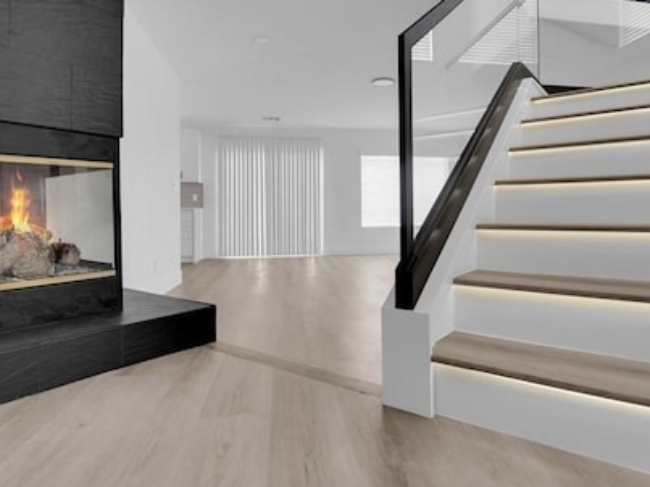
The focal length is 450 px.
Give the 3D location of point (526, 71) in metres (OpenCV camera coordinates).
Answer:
(1.30, -1.11, 2.69)

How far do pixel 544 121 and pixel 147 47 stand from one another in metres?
3.52

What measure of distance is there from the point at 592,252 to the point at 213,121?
704 centimetres

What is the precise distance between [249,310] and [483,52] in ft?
8.39

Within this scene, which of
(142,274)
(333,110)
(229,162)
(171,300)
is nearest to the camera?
(171,300)

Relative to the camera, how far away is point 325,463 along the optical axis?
4.25ft

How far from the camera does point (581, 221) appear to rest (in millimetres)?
1770

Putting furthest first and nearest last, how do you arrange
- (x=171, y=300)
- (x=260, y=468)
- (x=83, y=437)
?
(x=171, y=300) > (x=83, y=437) > (x=260, y=468)

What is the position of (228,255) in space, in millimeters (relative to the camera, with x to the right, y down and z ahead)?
(-1733, 193, 8409)

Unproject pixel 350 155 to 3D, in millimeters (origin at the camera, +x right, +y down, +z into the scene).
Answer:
(555, -1797, 8891)

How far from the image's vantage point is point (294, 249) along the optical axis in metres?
8.66

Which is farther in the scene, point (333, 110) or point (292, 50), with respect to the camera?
point (333, 110)

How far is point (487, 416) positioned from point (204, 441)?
0.89 meters

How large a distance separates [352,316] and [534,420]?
2001 mm

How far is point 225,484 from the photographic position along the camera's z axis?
3.99ft

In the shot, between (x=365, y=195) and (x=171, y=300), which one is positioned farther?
(x=365, y=195)

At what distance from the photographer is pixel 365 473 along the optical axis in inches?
48.6

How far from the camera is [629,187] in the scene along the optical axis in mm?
1660

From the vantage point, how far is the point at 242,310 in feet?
11.9

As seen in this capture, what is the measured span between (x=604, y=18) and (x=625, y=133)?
1.84 m

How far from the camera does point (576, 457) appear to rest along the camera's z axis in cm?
124

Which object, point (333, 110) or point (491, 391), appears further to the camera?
point (333, 110)

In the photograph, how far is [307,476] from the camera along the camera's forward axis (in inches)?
48.6
